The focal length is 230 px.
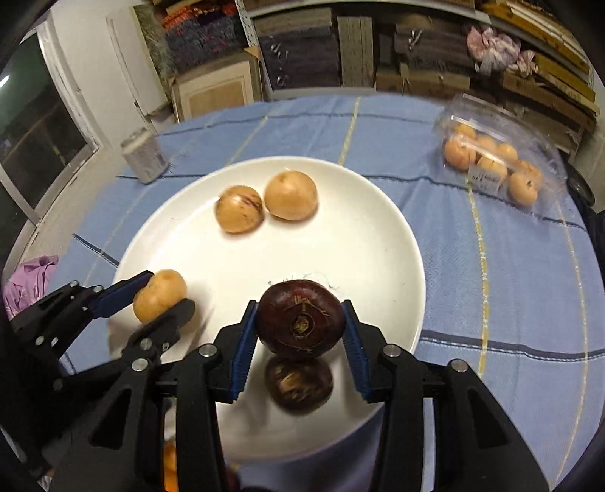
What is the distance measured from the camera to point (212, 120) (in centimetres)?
43.7

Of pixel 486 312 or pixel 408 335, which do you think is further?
pixel 486 312

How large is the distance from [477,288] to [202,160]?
1.289 feet

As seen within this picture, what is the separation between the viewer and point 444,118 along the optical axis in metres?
0.196

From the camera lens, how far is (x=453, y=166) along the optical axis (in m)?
0.218

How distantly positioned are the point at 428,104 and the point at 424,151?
0.175 m

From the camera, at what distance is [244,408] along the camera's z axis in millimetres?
124

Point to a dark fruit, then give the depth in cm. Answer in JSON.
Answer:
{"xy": [298, 384], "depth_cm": 10.9}

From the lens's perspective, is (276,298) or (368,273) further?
(368,273)

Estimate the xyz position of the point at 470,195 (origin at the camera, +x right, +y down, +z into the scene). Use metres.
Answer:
(0.186, -0.058, 0.197)

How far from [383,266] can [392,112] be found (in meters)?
0.304

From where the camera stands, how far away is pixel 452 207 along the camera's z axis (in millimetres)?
193

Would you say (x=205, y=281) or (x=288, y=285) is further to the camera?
(x=205, y=281)

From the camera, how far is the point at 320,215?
205 mm

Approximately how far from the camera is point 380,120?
0.307 meters

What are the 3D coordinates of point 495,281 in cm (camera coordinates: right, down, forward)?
(16.6, 2.8, 14.2)

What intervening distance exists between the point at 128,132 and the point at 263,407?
151.3 centimetres

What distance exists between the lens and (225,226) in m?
0.200
